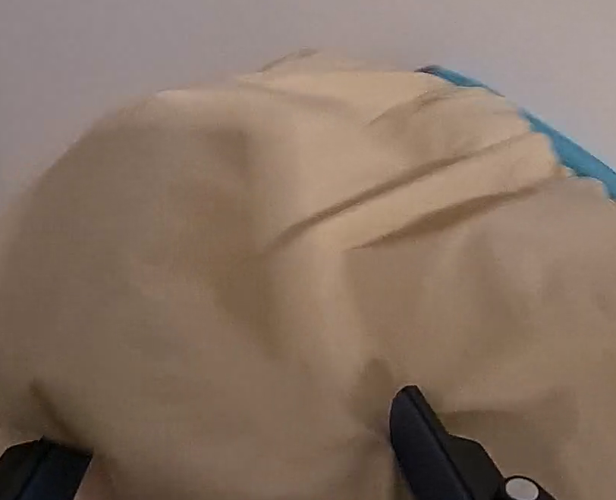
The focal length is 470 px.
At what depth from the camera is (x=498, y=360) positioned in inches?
4.33

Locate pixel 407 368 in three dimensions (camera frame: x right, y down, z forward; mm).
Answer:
(25, 28, 110)

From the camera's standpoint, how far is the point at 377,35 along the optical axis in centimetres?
25.8

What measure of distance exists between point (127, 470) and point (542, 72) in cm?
26.9

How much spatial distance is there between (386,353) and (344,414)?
21mm

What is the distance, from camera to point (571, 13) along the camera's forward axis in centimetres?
20.2

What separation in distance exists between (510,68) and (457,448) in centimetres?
22.7

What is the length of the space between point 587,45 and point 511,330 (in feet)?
0.632

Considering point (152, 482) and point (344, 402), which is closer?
point (152, 482)

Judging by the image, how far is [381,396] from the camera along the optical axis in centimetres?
10.4

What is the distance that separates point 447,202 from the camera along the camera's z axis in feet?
0.480

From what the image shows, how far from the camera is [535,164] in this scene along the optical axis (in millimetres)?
171

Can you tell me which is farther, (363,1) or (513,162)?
(363,1)

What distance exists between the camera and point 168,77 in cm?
33.0

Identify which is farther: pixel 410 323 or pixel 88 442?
pixel 410 323

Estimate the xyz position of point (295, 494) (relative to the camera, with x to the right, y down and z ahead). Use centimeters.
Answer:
(-0.1, 4.8, 8.3)

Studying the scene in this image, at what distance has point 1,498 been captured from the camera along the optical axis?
6.0cm

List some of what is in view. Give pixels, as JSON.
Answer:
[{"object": "garment", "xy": [353, 324]}]
